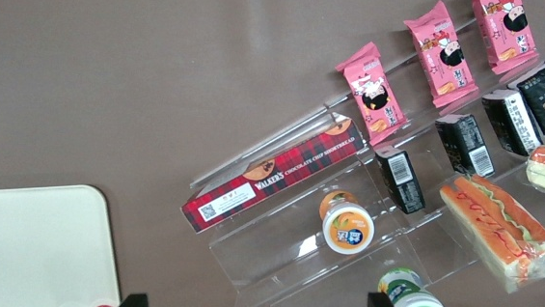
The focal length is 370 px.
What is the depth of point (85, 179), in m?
0.577
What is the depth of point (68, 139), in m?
0.568
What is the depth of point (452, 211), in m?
0.399
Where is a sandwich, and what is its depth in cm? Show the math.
Pixel: (513, 244)
Edge pixels: (464, 178), (538, 277)
Apparent size = √((538 - 464)² + (277 - 178)²) = 124 px
Real size ≈ 11.7 cm
Depth = focal length × real size / apparent size = 370 × 11.7 / 124 = 34.9 cm
